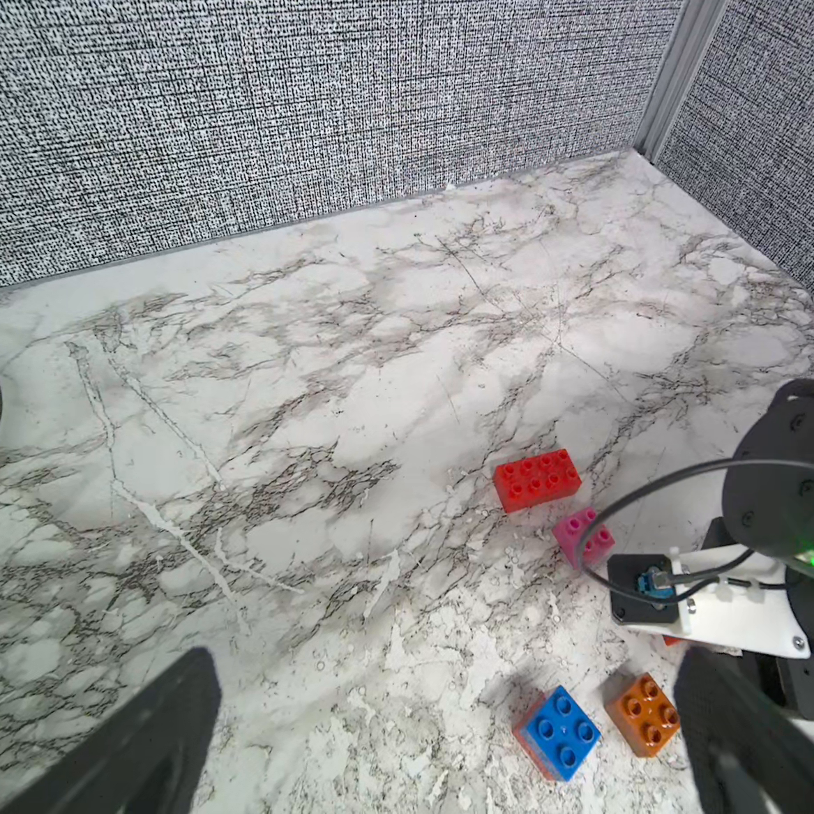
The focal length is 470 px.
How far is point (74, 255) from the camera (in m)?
0.466
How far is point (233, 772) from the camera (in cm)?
26.3
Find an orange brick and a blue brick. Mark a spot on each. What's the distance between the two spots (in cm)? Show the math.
Orange brick: pixel (644, 716), depth ~ 28.3 cm
Blue brick: pixel (560, 734), depth ~ 26.1 cm
Offset across the image ~ 5.7 cm
Depth offset = 28.3 - 26.1 = 2.2 cm
Distance = sqrt(offset across the image**2 + depth offset**2) = sqrt(5.7**2 + 2.2**2) = 6.1 cm
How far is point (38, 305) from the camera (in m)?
0.422
